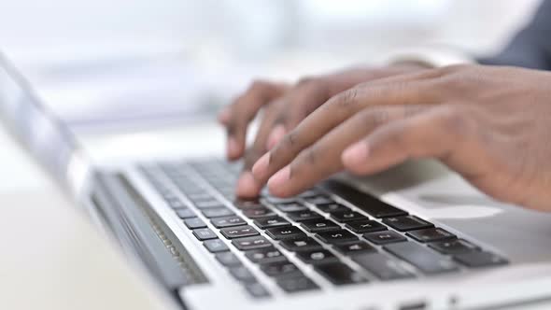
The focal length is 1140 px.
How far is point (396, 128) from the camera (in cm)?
54.3
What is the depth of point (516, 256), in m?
0.548
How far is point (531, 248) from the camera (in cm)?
55.9
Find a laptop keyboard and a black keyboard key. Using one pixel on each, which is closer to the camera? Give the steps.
Laptop keyboard: pixel (310, 232), depth ≈ 60.1 cm
Black keyboard key: pixel (363, 200), depth ≈ 66.8 cm
Comparison: 60.1 < 66.8
Closer: laptop keyboard
